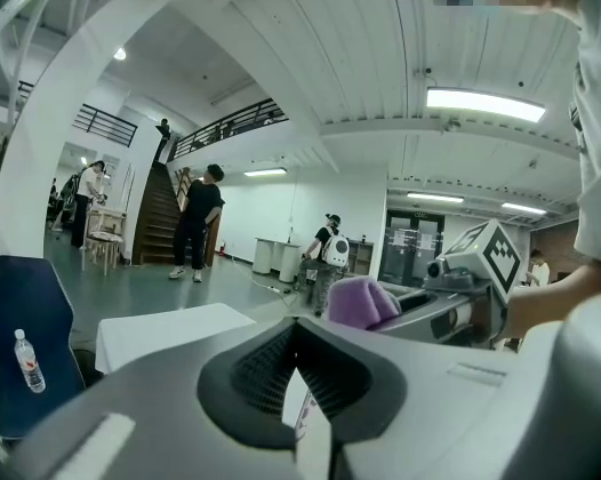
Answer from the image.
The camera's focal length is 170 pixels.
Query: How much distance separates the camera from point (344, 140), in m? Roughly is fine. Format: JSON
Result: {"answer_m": 2.44}
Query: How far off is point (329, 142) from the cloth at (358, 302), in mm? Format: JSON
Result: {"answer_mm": 2856}
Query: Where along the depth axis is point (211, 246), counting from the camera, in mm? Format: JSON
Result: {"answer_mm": 3020}
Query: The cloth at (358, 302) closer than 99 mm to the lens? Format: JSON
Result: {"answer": false}
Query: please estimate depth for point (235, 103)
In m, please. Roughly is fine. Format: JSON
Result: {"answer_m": 3.71}
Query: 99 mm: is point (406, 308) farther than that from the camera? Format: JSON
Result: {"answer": true}
